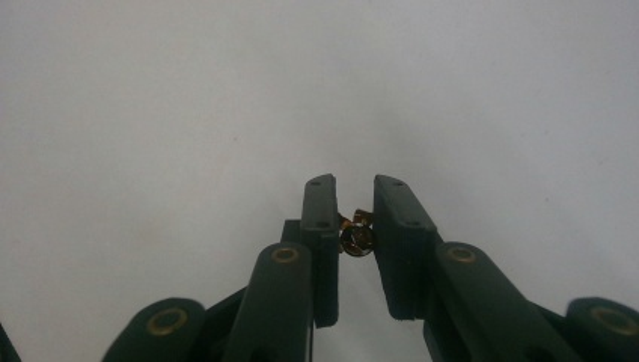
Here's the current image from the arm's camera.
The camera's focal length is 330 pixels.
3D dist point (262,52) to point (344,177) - 3 inches
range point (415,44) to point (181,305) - 6 inches
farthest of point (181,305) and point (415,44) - Point (415,44)
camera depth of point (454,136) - 6 inches
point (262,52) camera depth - 6 inches
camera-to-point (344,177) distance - 6 inches
